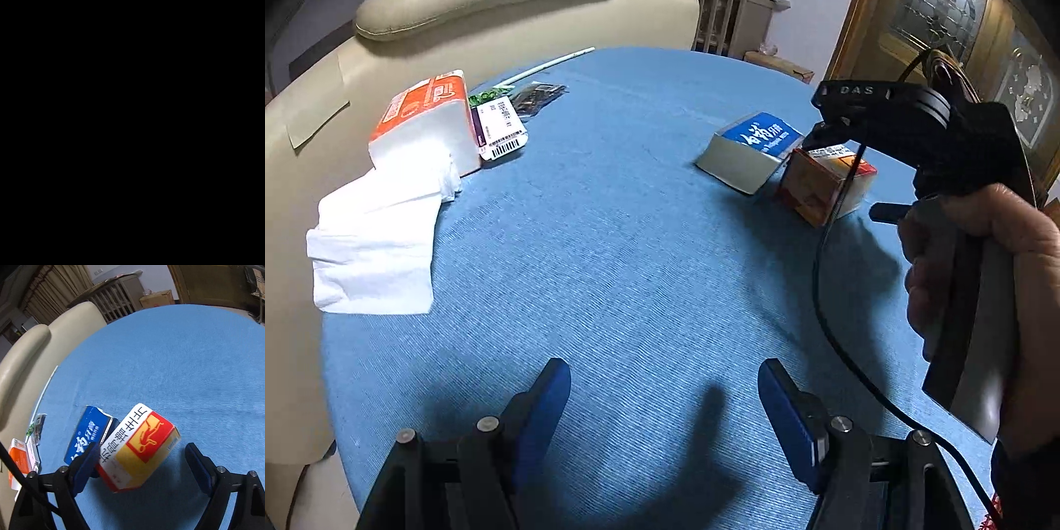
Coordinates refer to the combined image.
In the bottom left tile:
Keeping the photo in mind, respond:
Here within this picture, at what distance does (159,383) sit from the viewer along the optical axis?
186mm

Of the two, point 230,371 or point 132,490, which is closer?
point 132,490

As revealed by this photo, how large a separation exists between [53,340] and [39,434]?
43.1 cm

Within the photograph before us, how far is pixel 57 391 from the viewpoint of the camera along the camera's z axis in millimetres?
344

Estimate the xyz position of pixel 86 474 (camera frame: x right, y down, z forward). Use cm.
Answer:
(-3.7, 5.8, 7.9)

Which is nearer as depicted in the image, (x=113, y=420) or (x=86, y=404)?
(x=113, y=420)

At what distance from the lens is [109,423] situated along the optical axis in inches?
5.51

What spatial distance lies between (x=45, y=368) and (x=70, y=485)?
557 millimetres

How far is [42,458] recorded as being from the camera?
8.89 inches

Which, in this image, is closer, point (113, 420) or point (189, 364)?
point (113, 420)

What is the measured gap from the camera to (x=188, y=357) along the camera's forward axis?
0.19m

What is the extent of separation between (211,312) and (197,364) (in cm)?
25.1

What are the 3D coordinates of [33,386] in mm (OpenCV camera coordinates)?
(-422, -58, 413)

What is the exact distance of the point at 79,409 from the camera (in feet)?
0.79

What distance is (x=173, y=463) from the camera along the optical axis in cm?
11.9

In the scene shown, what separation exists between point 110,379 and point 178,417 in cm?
15.1

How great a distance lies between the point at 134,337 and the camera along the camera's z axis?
0.30m
